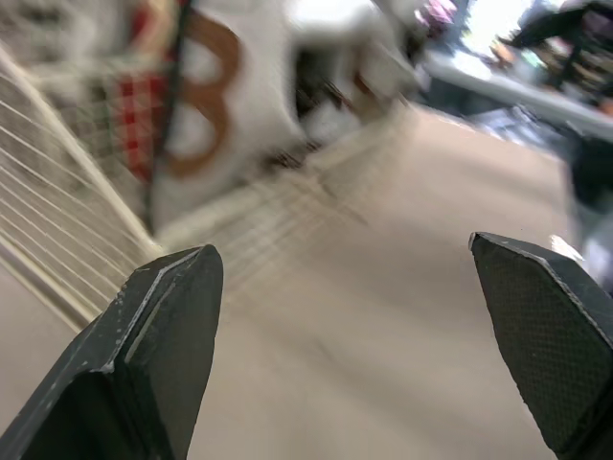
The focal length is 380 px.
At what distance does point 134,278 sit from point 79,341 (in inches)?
0.58

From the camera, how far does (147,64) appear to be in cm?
19.1

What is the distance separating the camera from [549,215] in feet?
1.498

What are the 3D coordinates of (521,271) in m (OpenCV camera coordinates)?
(0.043, 0.009, 0.077)

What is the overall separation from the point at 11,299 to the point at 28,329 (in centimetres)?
2.5

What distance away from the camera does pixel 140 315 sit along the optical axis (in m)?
0.061

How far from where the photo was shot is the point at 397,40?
0.737 ft

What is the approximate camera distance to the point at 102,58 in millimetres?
192

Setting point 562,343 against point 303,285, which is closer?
point 562,343

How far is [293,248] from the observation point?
1.005 feet

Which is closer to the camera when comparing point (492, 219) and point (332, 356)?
point (332, 356)

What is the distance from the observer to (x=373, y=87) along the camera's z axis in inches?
9.40

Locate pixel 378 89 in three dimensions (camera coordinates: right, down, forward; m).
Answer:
(0.043, -0.089, 0.242)

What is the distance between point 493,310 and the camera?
9.0cm

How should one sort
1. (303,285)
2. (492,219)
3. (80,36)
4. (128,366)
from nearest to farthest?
(128,366) → (80,36) → (303,285) → (492,219)

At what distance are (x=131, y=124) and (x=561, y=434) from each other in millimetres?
221

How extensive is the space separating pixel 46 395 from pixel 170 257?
0.035 metres

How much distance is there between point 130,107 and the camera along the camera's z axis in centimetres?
20.3

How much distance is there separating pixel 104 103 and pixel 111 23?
4.0 cm

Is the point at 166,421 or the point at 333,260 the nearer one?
the point at 166,421

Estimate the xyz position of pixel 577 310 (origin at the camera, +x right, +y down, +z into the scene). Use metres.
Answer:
(0.043, 0.014, 0.062)

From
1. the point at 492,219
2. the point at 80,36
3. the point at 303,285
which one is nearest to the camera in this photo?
the point at 80,36
